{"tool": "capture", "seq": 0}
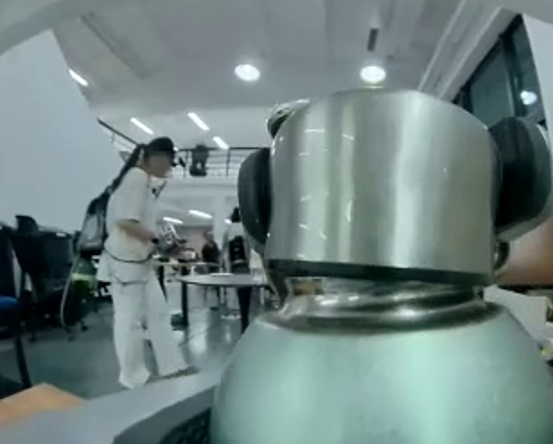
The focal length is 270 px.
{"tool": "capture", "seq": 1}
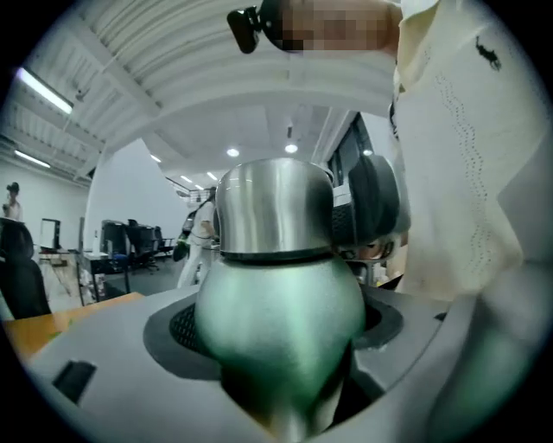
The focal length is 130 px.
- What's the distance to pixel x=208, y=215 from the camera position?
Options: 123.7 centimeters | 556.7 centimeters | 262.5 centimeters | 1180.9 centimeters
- 123.7 centimeters
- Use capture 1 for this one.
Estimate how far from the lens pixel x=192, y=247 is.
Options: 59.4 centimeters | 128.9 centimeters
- 128.9 centimeters
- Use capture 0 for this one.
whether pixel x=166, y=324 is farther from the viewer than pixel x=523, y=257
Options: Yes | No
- Yes
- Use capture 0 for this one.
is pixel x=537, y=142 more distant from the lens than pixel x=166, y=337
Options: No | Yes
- No
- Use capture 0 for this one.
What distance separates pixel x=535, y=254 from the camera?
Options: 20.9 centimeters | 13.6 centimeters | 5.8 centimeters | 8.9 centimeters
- 20.9 centimeters
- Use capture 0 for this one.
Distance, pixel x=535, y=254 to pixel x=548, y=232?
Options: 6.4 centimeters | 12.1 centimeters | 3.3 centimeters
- 3.3 centimeters
